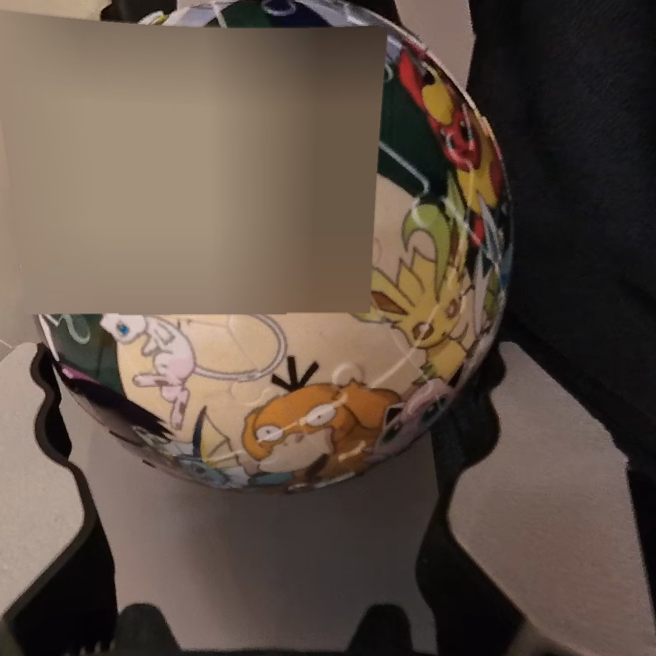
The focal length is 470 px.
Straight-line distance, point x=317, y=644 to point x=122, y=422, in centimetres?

16.0

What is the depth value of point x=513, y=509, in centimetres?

7.5

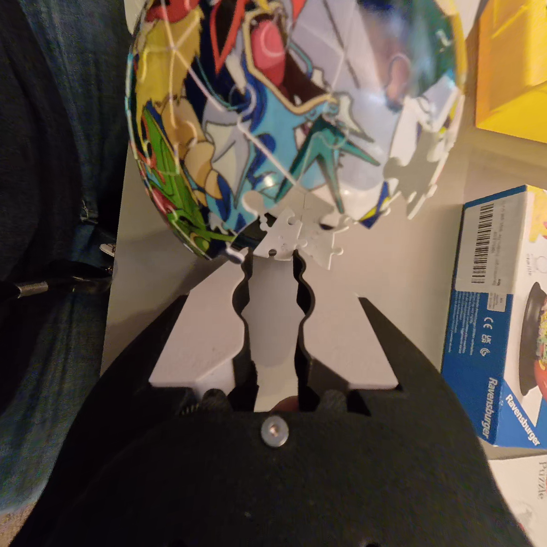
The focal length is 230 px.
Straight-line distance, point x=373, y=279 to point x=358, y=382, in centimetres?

15.0

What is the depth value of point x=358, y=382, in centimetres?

6.4

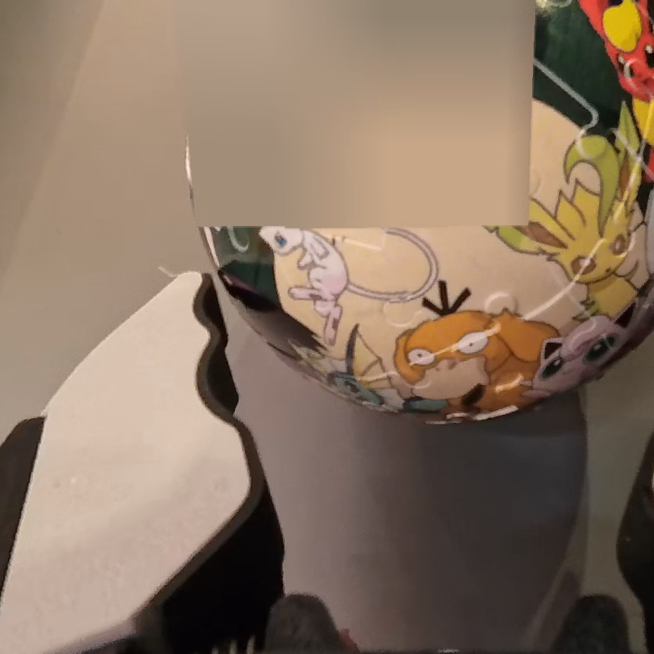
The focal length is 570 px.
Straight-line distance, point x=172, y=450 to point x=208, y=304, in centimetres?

4.0

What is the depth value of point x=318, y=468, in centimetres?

20.1

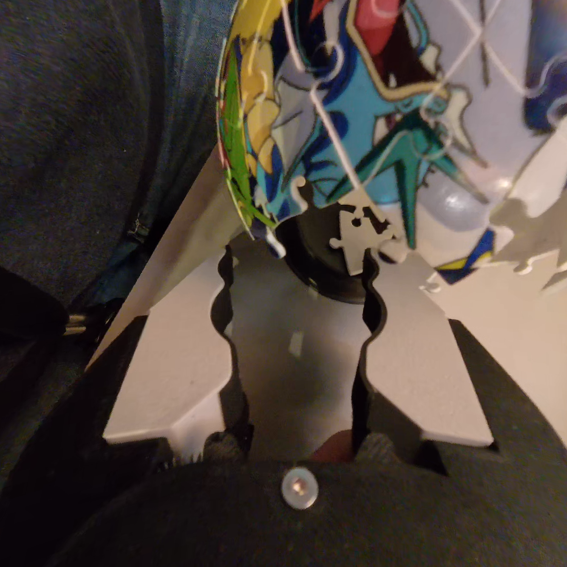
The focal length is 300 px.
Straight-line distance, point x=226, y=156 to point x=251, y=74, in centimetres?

2.4

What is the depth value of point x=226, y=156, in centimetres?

8.5

